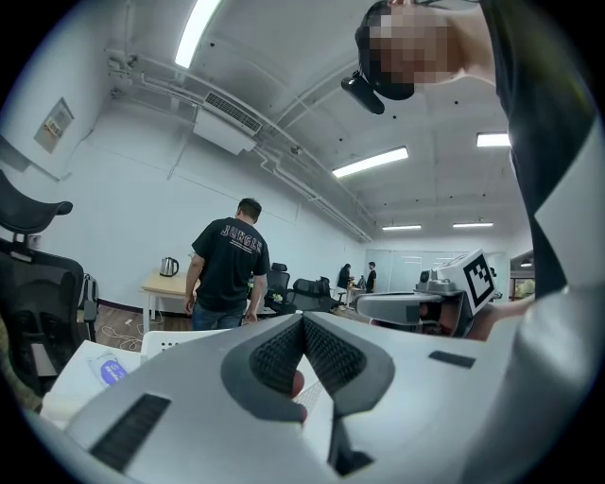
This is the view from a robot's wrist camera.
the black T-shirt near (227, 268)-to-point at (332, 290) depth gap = 322 centimetres.
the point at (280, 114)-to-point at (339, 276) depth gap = 288 centimetres.
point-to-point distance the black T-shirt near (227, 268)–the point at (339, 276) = 435 centimetres.
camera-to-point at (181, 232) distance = 182 centimetres.
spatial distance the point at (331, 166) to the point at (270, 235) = 229 centimetres.
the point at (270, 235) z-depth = 294 centimetres.
